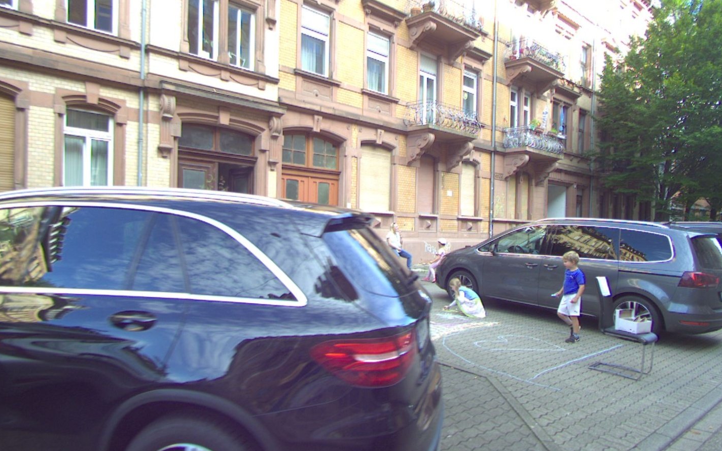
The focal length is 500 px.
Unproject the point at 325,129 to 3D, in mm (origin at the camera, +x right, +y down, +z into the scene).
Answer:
(-1092, -2774, 15154)

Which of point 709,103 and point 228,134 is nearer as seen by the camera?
point 228,134

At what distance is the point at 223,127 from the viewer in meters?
12.9

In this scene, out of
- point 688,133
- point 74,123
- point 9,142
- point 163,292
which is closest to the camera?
point 163,292

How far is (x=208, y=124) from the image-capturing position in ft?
41.3

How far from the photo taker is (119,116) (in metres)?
10.7

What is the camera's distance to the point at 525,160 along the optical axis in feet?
71.3

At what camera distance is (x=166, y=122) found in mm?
11409

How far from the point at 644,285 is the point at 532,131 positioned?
49.6ft

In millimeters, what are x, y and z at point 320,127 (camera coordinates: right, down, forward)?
(-1235, -2773, 14881)

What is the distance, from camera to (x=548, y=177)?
25118 millimetres

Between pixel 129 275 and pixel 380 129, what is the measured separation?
14641mm

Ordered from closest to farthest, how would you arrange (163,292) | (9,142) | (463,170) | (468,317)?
(163,292), (468,317), (9,142), (463,170)

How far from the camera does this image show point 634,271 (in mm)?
7643

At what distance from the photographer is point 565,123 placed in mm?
27463

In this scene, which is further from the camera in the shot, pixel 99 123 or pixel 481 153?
pixel 481 153

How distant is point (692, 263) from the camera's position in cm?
725

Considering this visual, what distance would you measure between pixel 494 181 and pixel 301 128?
1001cm

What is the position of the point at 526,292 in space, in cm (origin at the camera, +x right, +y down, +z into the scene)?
(275, 109, 876)

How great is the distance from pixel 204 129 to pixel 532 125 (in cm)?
1325

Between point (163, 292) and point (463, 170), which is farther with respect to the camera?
point (463, 170)

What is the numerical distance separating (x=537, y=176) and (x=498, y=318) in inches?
678

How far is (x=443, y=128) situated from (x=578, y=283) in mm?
10956
